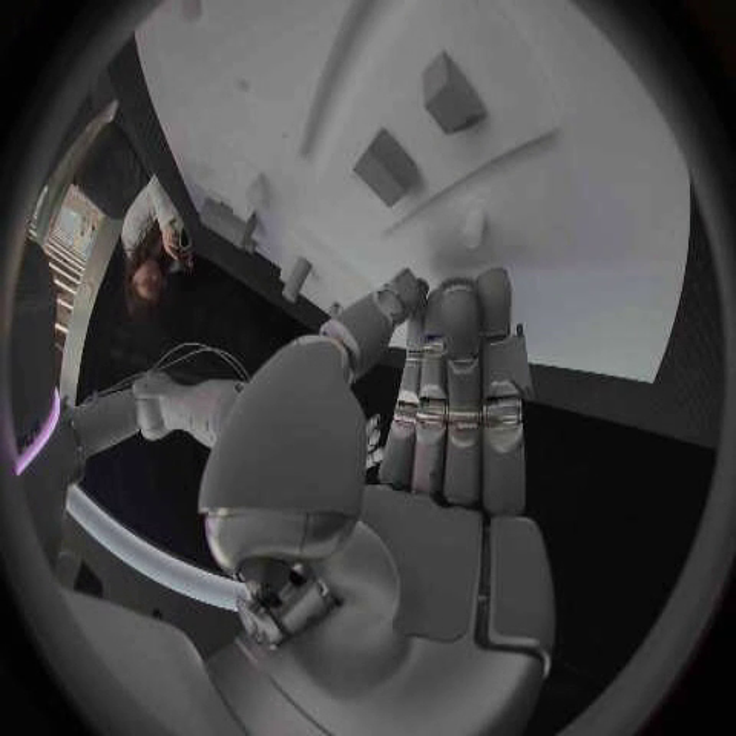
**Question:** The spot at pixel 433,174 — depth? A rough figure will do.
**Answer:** 7 cm.

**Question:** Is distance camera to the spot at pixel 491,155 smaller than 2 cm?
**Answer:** No.

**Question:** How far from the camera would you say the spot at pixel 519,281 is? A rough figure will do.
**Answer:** 10 cm.

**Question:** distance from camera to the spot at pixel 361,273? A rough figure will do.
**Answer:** 18 cm.

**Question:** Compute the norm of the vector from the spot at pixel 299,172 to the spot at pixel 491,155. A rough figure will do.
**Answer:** 11 cm.

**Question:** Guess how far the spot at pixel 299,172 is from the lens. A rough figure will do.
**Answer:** 11 cm.

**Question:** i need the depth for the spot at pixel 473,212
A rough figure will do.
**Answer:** 8 cm.

